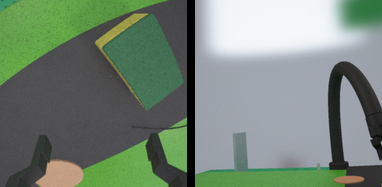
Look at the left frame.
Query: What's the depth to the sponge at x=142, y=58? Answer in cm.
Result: 14.2 centimetres.
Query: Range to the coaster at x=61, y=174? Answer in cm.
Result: 25.6 centimetres.
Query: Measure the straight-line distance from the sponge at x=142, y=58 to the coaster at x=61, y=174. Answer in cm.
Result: 24.3 centimetres.
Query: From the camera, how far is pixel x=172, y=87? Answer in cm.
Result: 16.4 centimetres.
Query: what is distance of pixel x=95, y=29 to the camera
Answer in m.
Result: 0.160 metres.
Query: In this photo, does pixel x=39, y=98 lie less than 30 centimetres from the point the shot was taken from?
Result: Yes.
